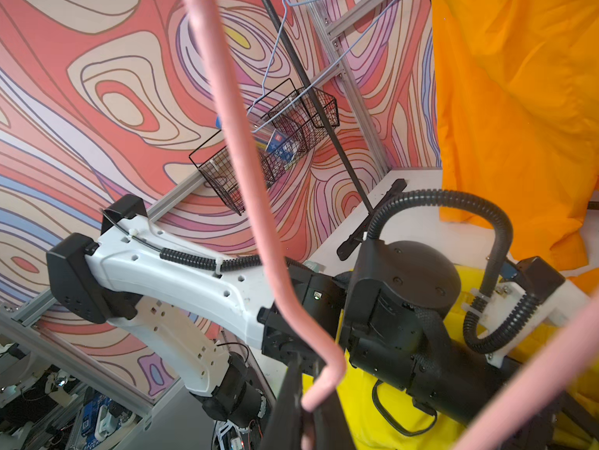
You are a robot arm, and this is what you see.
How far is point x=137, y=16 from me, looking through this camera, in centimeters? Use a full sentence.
The z-distance from the camera to point x=137, y=16 is 59.4 centimeters.
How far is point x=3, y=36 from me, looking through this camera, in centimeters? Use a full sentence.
The z-distance from the camera to point x=3, y=36 is 51.3 centimeters.
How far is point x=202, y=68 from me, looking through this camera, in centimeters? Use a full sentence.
The z-distance from the camera to point x=202, y=68 is 66.8 centimeters.
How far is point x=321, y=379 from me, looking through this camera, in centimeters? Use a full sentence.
The z-distance from the camera to point x=321, y=379 is 7.2 centimeters.
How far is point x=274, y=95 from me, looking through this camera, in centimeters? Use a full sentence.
The z-distance from the camera to point x=274, y=95 is 75.6 centimeters.
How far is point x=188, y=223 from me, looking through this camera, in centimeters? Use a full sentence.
The z-distance from the camera to point x=188, y=223 is 71.4 centimeters.
